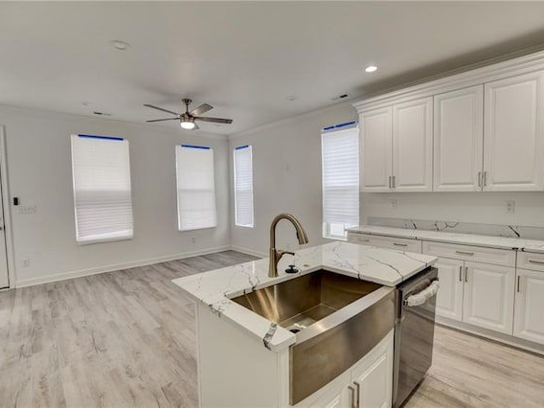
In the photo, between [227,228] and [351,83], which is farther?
[227,228]

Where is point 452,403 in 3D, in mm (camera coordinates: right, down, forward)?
(1214, 1342, 1844)

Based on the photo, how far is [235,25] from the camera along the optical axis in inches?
85.2

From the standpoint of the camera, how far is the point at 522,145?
248cm

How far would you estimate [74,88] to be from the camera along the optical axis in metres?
3.36

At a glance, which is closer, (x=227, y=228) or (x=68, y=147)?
(x=68, y=147)

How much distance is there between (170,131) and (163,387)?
4692 millimetres

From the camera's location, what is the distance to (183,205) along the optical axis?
5.87 m

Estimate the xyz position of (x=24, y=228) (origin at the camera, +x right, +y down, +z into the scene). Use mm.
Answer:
(-3791, 372, 4200)

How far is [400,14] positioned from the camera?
6.76ft

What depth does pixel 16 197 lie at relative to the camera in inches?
162

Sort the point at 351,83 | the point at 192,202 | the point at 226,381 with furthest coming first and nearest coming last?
1. the point at 192,202
2. the point at 351,83
3. the point at 226,381

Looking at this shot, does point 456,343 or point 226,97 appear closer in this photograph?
point 456,343

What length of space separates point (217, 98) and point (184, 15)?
1792 mm

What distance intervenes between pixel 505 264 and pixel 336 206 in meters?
2.31

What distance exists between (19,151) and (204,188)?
3098 millimetres

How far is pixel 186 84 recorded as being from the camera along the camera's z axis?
3.30m

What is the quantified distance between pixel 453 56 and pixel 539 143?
1133mm

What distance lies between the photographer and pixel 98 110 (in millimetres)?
4304

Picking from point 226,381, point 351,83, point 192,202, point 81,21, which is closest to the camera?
point 226,381

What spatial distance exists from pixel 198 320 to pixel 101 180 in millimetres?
4445

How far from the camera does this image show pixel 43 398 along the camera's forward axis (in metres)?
1.93

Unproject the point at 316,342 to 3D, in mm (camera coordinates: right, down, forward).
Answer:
(166, 517, 1025)
